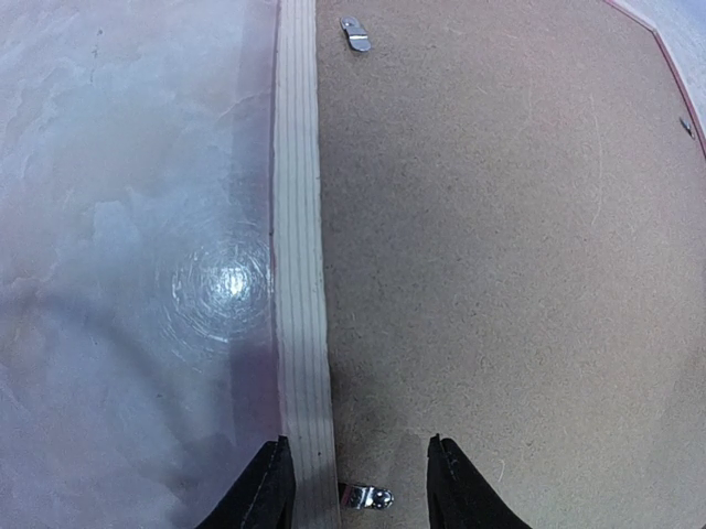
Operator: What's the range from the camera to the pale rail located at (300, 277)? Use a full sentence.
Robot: The depth of the pale rail located at (300, 277) is 11.5cm.
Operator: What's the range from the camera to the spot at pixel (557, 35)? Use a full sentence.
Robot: The depth of the spot at pixel (557, 35) is 18.2cm.
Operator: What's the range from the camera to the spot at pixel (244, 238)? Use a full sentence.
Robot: The depth of the spot at pixel (244, 238) is 12.1cm.
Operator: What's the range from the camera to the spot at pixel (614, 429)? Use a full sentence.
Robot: The depth of the spot at pixel (614, 429) is 13.9cm.
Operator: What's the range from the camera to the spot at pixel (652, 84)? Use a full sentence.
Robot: The depth of the spot at pixel (652, 84) is 20.7cm.
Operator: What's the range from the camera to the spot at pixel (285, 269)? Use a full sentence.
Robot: The depth of the spot at pixel (285, 269) is 11.5cm.
